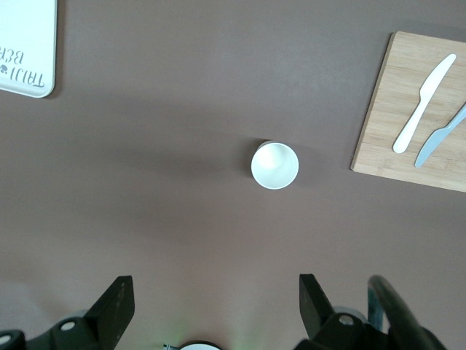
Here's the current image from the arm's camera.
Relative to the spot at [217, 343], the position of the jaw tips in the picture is higher.
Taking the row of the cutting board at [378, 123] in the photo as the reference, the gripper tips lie below it.
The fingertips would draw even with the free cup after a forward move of 36.1 cm.
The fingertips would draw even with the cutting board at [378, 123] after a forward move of 34.1 cm.
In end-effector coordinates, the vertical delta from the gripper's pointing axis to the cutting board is 11.3 cm up.
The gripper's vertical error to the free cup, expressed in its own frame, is 3.8 cm up.
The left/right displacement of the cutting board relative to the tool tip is 26.6 cm right.
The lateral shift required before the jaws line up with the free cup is 8.8 cm right.
